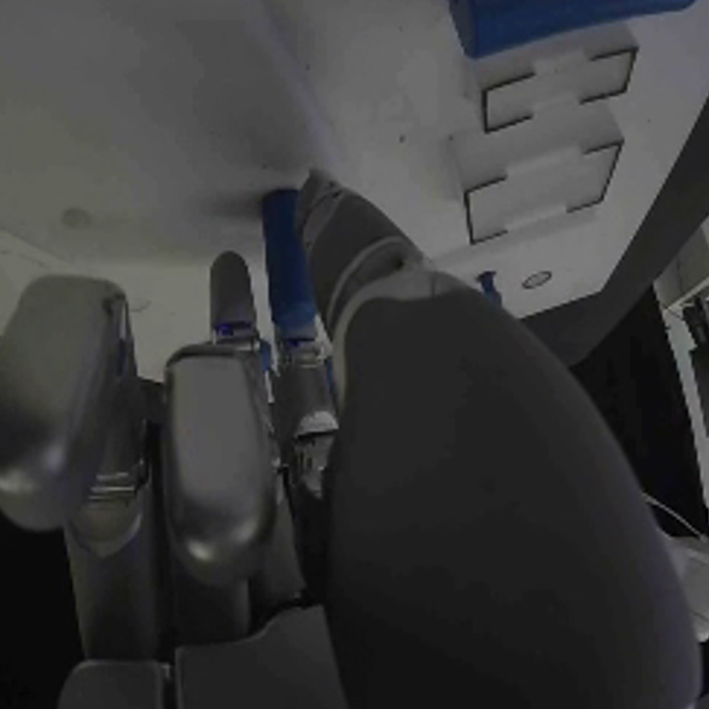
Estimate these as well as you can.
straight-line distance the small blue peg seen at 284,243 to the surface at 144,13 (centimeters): 7.0
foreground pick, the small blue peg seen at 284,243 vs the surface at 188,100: surface at 188,100
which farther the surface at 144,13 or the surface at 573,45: surface at 573,45
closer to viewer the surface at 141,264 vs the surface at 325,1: surface at 325,1
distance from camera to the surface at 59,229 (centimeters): 11.5
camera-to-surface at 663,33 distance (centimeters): 9.8
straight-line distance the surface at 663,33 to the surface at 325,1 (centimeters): 12.2
